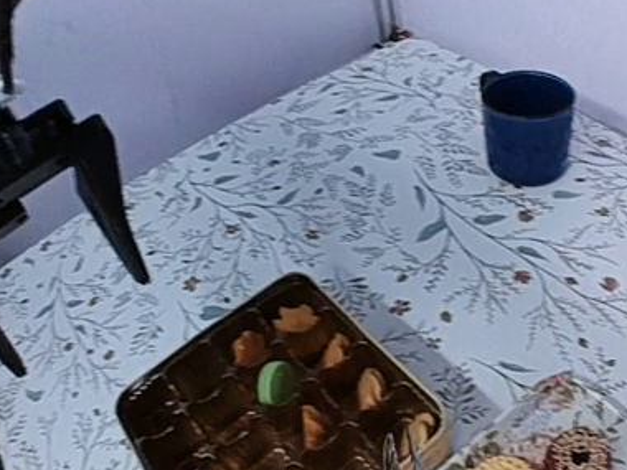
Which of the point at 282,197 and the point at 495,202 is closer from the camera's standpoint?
the point at 495,202

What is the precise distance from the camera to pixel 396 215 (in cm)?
53.2

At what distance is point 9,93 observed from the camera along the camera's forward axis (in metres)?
0.179

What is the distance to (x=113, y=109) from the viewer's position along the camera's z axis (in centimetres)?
70.3

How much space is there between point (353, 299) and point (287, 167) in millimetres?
213

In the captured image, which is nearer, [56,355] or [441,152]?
[56,355]

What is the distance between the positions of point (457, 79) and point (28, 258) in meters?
0.583

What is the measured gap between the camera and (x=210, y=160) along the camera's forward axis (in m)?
0.683

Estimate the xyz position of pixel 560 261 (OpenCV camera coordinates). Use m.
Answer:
(0.208, 0.020, 0.445)

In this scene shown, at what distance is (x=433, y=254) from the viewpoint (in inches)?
19.09

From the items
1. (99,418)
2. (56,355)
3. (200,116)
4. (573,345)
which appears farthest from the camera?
(200,116)

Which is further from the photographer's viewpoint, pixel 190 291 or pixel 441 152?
pixel 441 152

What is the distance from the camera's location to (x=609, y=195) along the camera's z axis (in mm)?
485

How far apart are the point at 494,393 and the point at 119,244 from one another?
272mm

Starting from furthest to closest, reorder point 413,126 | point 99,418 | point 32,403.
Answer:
point 413,126
point 32,403
point 99,418

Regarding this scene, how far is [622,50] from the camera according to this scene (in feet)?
1.662

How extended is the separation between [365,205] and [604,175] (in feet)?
0.796

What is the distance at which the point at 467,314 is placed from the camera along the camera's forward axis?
43.2 cm

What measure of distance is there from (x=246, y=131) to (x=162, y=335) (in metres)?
0.311

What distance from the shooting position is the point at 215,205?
24.25 inches

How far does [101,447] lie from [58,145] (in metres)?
0.285

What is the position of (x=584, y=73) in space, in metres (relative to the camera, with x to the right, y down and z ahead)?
(0.301, -0.192, 0.571)

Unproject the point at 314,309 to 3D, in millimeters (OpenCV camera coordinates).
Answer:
(1, 57, 430)
